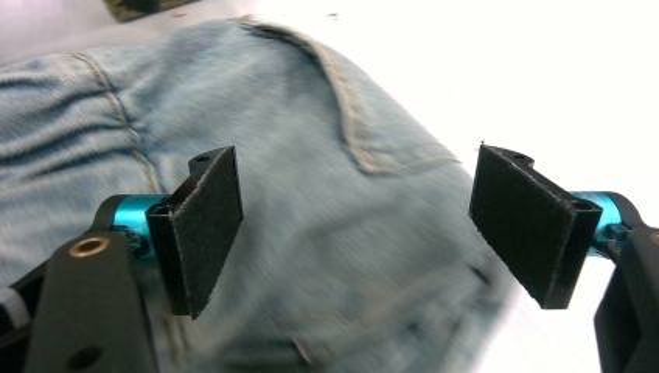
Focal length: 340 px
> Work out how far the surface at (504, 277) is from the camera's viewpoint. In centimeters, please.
13.5 cm
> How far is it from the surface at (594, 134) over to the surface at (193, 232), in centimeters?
23.0 cm
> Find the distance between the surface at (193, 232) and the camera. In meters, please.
0.080 m
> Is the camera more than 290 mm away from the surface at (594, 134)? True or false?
false
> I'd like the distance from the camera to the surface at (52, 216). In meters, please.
0.167 m
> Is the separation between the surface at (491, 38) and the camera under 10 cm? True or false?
false
